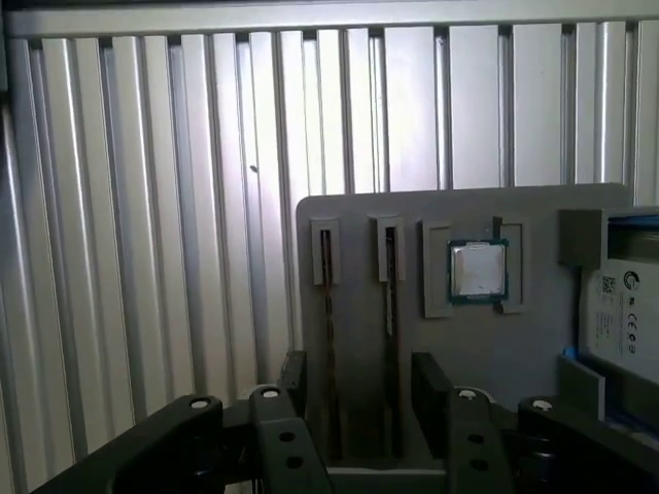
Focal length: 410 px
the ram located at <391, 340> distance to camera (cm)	25
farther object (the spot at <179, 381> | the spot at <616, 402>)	spot at <179, 381>
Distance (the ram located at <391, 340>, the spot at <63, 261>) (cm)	21
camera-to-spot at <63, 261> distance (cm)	25
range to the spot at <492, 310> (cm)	25
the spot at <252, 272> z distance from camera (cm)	25
